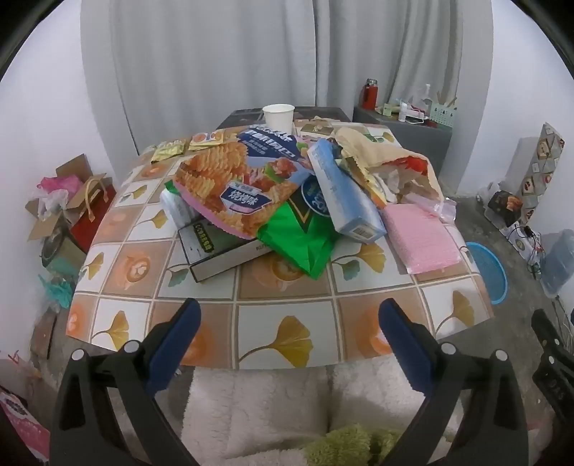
From the camera, how far is the tiled-pattern table at [287, 290], in cm? -> Looks like 22.6 centimetres.
From the camera, how far is the spot at [307, 165], in cm? -> Looks like 26.5 centimetres.
From the camera, how far is the spot at [206, 346], in cm? -> Looks like 18.8 centimetres.
From the camera, how far is the spot at [411, 263], in cm? -> Looks like 21.6 centimetres.
From the camera, how far is the spot at [186, 113], in cm? -> Looks like 102.2 centimetres.
From the camera, how far is the spot at [427, 296], in cm? -> Looks like 20.8 centimetres.
is the spot at [396, 104] closer than 200 centimetres to the camera -> yes
what depth is the spot at [342, 305] at
Measure in cm. -> Approximately 21.2 centimetres.
